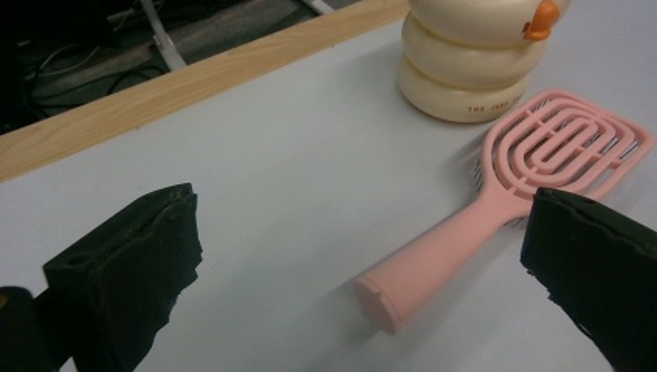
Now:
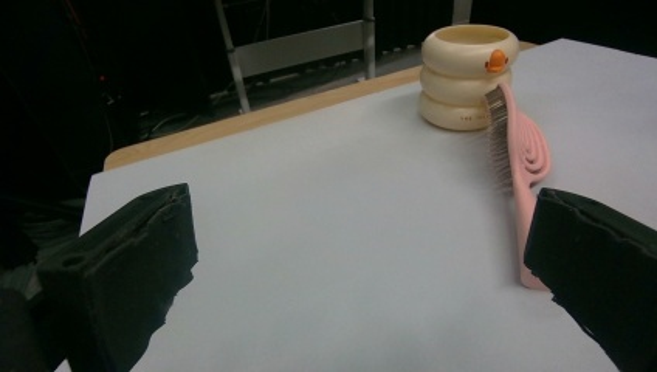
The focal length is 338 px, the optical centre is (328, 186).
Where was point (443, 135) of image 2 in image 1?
[438, 131]
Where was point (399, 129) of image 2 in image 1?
[370, 120]
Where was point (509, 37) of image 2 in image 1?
out of view
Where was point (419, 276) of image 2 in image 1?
out of view
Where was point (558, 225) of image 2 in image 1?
on the gripper
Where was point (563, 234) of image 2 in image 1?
on the gripper
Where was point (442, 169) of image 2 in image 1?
[446, 205]
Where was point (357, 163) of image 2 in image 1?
[311, 197]
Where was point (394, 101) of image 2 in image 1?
[357, 64]
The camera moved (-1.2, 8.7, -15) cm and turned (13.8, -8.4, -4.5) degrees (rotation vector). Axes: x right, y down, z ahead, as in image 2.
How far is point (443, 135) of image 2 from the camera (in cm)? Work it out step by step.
In image 1: (438, 131)
Lens distortion: small
Without the rotation = (438, 131) rotated by (-13.8, 8.4, 4.5) degrees = (496, 223)
Shift in y = 223 - 135 = 88 px
Pixels from centre = 223 - 186 = 37 px
Depth = (focal length × move down - pixels from centre × move ahead) / shift = (338 × 8.7 - 37 × (-15)) / 88 = (2940.6 - (-555)) / 88 = 3495.6 / 88 = 39.7 cm
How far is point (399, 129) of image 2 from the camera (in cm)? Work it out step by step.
In image 1: (370, 120)
Lens distortion: small
Without the rotation = (370, 120) rotated by (-13.8, 8.4, 4.5) degrees = (423, 207)
Shift in y = 207 - 129 = 78 px
Pixels from centre = 207 - 186 = 21 px
Depth = (focal length × move down - pixels from centre × move ahead) / shift = (338 × 8.7 - 21 × (-15)) / 78 = (2940.6 - (-315)) / 78 = 3255.6 / 78 = 41.7 cm
